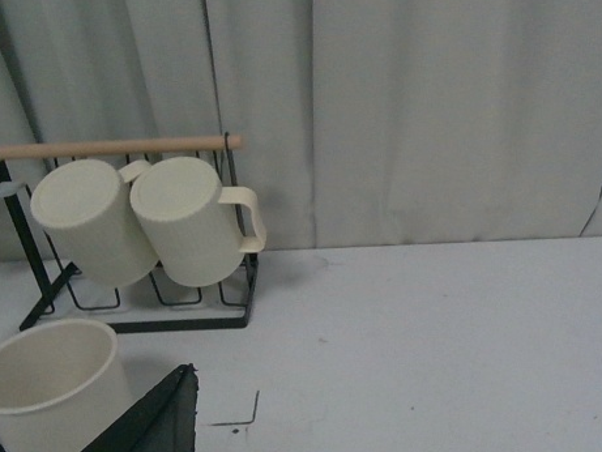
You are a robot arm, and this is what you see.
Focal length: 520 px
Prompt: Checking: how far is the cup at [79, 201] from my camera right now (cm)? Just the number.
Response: 42.9

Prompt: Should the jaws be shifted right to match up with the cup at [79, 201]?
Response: no

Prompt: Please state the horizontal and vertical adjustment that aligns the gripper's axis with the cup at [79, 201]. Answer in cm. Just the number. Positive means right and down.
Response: (-23.0, 11.0)

